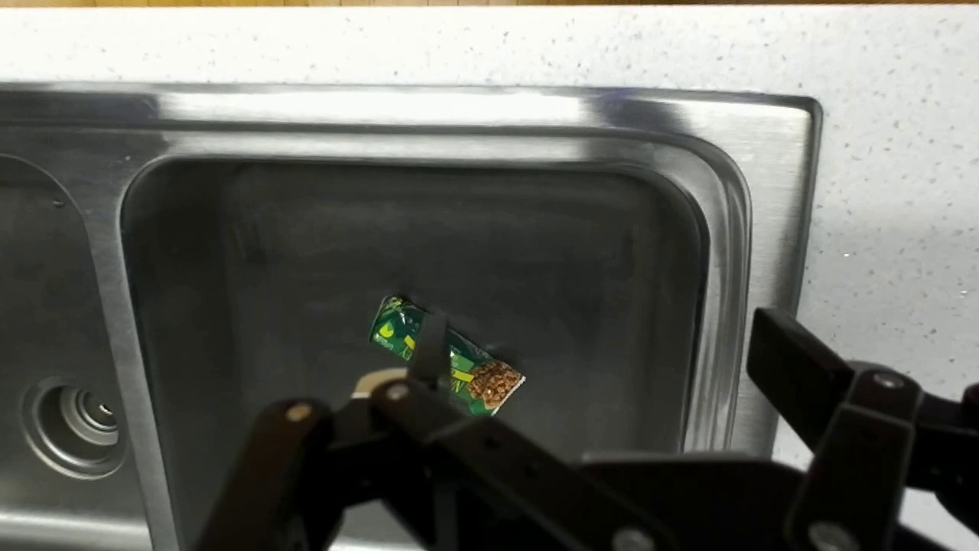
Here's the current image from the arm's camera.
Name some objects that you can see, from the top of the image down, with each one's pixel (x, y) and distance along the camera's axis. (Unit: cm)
stainless steel sink: [178, 263], 40.1 cm
green snack bar package: [481, 383], 47.7 cm

